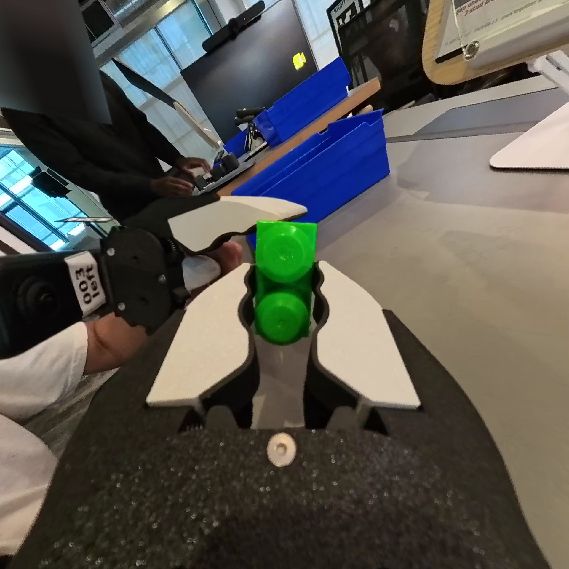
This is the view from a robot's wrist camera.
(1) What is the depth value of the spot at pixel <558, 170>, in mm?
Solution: 241 mm.
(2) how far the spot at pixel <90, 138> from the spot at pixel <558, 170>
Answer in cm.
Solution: 111.6 cm.
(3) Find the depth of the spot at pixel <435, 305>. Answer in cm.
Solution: 20.6 cm.
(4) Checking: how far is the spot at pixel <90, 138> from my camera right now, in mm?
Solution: 779 mm.
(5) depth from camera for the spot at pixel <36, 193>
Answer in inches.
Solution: 151.9 in.
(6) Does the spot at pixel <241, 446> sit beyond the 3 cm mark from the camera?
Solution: Yes.
